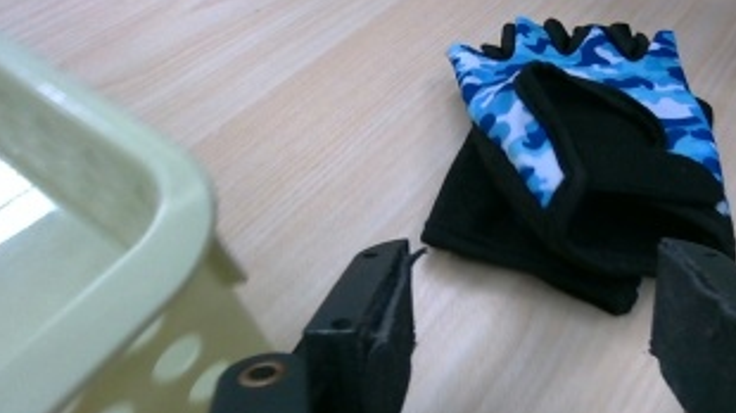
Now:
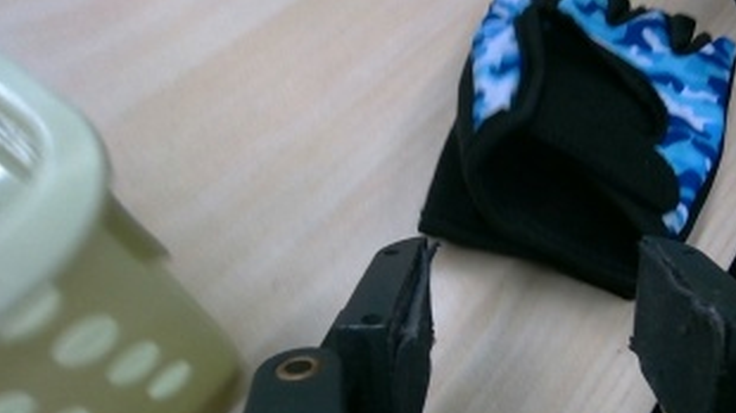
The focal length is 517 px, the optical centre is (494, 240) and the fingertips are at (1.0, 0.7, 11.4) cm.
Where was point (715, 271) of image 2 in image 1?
out of view
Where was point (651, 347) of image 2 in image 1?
[673, 352]
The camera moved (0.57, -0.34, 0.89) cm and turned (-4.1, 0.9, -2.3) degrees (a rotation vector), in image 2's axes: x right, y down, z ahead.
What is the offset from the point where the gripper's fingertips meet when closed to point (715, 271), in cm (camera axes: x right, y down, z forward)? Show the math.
Match in image 1: out of view, so can't triangulate
Depth: about 8.2 cm
Right of the camera = (x - centre x) * depth / focal length = (715 - 494) * 8.2 / 517 = 3.5 cm
Down from the camera = (y - centre y) * depth / focal length = (271 - 240) * 8.2 / 517 = 0.5 cm
From the fingertips = (right, down, depth) - fingertips = (3.5, 0.5, 8.2) - (1.0, 0.7, 11.4) = (2.5, -0.2, -3.2) cm
Between the fingers? maybe
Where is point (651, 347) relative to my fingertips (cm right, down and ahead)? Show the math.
Match in image 1: (673, 352)
Lens distortion: small
Without the rotation = (673, 352) rotated by (4.1, -0.9, 2.3) degrees = (658, 320)
Shift in y = 320 - 347 = -27 px
Pixels from centre = 320 - 240 = 80 px
Depth = (focal length * move down - pixels from centre * move ahead) / shift = (517 * (-0.34) - 80 * 0.89) / (-27) = (-175.78 - 71.2) / (-27) = -246.98 / (-27) = 9.1 cm
Right of the camera = (x - centre x) * depth / focal length = (651 - 494) * 9.1 / 517 = 2.8 cm
Down from the camera = (y - centre y) * depth / focal length = (347 - 240) * 9.1 / 517 = 1.9 cm
From the fingertips = (right, down, depth) - fingertips = (2.8, 1.9, 9.1) - (1.0, 0.7, 11.4) = (1.8, 1.2, -2.3) cm
Between the fingers? yes
